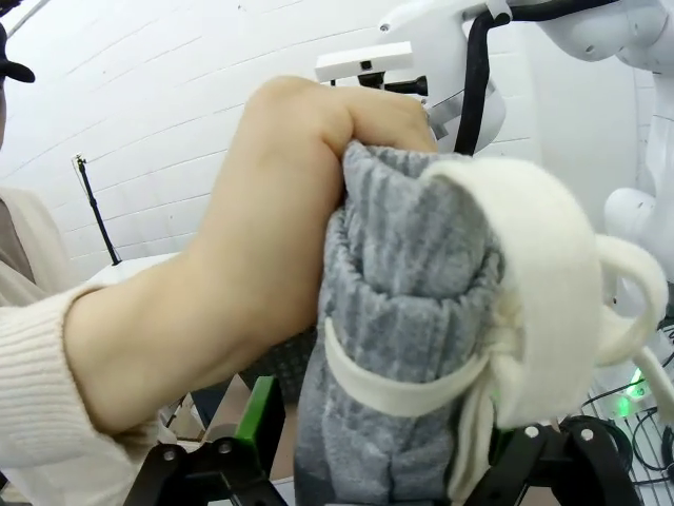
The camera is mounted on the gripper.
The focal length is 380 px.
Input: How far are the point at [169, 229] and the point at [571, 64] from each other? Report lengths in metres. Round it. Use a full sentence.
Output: The point at [571, 64] lies at a distance from the point at [169, 229] of about 2.11 m.
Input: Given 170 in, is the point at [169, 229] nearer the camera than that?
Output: Yes
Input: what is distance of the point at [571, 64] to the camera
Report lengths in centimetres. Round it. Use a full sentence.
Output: The estimated depth of the point at [571, 64] from the camera is 123 cm.
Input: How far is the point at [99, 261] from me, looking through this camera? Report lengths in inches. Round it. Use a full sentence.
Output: Looking through the camera, the point at [99, 261] is about 83 in away.
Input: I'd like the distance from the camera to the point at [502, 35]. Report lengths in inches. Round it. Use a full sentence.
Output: Relative to the camera, the point at [502, 35] sits at a depth of 49 in.
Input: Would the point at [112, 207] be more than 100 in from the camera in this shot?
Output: No
